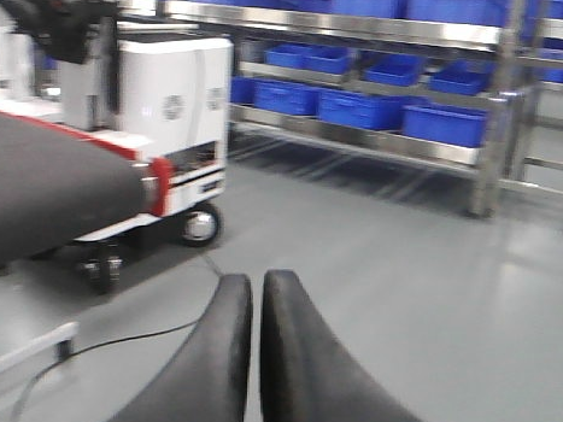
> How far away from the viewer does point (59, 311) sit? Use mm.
around 1791 millimeters
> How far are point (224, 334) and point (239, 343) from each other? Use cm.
around 0.3 centimeters
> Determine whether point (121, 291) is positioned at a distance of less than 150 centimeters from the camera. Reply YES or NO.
NO
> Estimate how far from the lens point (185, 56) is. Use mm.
around 2083 millimeters
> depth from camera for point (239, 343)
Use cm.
around 10.0 centimeters
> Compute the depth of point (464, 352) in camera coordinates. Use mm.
around 1792 millimeters
